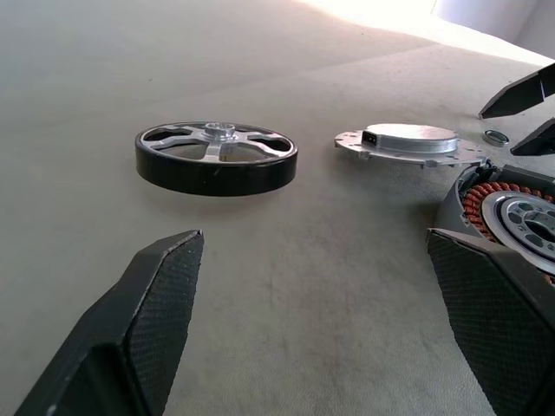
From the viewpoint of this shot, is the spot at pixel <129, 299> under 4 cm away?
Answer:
no
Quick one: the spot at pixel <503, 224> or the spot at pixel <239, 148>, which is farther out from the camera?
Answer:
the spot at pixel <239, 148>
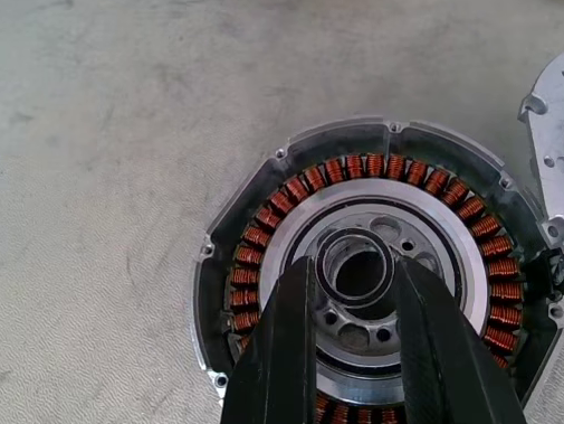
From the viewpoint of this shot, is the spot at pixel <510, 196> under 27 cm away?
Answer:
yes
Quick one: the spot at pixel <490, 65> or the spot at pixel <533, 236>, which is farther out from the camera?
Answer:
the spot at pixel <490, 65>
